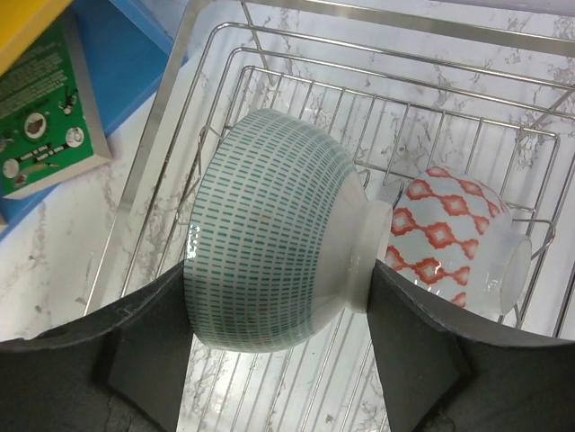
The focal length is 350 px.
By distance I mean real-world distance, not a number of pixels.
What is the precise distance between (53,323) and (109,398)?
0.410 metres

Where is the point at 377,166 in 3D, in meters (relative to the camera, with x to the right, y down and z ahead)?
(0.086, -0.047, 0.328)

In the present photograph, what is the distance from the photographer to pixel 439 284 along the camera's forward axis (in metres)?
0.194

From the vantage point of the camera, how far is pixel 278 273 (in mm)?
118

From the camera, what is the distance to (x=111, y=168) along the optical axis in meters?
0.397

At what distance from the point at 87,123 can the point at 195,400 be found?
1.010ft

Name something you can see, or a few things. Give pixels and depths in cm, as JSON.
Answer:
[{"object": "green bowl", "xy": [269, 216], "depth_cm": 11.5}]

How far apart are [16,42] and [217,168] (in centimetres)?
25.1

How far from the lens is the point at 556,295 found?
0.287 meters

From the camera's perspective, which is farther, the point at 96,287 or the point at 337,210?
the point at 96,287

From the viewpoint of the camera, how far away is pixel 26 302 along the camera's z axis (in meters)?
0.410

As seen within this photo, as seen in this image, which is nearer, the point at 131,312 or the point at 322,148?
the point at 131,312

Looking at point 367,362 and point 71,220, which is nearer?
point 367,362

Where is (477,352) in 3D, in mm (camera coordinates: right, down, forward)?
(34, 24, 61)

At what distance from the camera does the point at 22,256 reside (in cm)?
41.7

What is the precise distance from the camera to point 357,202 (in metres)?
0.137

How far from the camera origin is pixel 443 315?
8.6 cm

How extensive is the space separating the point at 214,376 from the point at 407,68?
353 mm
